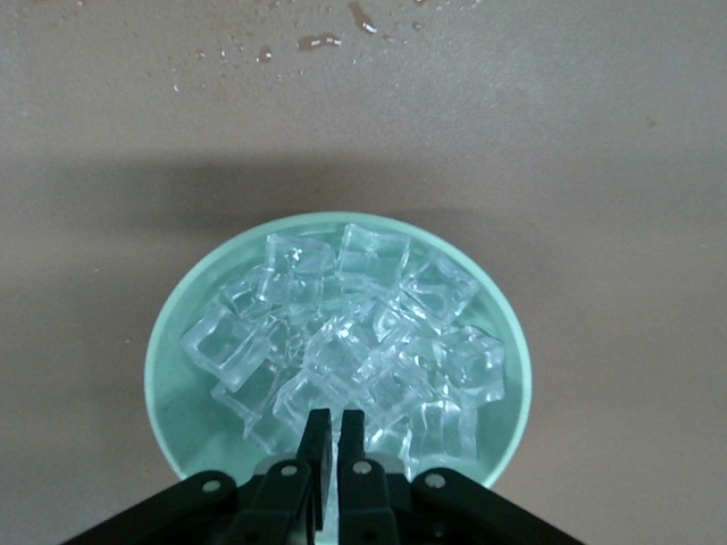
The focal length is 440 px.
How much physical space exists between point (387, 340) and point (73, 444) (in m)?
0.175

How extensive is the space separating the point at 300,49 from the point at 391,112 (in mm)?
43

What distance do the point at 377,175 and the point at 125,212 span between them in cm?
10.9

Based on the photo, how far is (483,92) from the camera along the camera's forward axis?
0.577 feet

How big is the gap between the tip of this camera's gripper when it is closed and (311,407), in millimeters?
19

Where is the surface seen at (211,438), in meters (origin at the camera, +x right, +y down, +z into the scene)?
(-0.061, 0.065, 0.173)

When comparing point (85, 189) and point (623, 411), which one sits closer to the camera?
point (85, 189)

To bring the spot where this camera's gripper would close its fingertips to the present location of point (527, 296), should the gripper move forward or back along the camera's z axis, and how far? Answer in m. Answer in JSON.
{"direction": "forward", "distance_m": 0.038}

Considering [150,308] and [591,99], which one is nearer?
[591,99]

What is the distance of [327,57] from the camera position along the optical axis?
17.1cm

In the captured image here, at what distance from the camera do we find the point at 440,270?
0.502 feet

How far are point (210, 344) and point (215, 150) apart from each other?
0.079 m

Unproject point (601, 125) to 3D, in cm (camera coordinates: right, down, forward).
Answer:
(9.7, -6.1, 18.0)

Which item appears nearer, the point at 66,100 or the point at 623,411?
the point at 66,100

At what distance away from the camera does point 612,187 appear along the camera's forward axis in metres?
0.187

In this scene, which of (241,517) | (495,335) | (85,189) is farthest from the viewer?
(85,189)

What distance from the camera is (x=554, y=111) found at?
0.585 ft

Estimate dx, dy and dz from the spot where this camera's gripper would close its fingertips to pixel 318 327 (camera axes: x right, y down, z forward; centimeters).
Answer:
(-0.8, -3.8, 1.4)

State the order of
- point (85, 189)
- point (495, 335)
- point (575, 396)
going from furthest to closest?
point (575, 396)
point (85, 189)
point (495, 335)

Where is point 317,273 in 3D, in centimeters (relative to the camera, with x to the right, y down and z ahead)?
(-1.8, 0.0, 16.8)

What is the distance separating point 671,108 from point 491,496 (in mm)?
171

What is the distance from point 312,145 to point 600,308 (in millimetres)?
149

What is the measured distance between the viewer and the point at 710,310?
20.4 cm

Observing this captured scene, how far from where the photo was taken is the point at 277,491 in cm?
10.8

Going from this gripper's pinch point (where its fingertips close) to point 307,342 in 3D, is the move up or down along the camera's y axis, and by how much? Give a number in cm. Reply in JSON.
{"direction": "up", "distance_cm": 3.2}

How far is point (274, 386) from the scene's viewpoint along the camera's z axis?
18.1cm

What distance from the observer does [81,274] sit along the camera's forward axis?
19.5 centimetres
